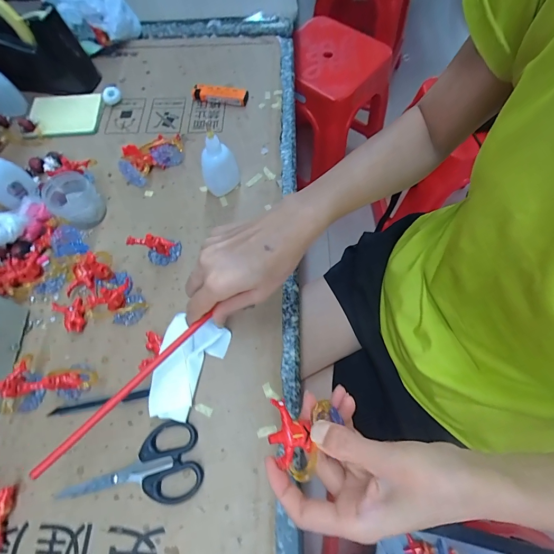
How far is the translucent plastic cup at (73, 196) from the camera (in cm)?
39.9
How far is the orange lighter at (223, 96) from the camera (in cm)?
47.7
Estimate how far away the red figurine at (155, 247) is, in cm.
37.0
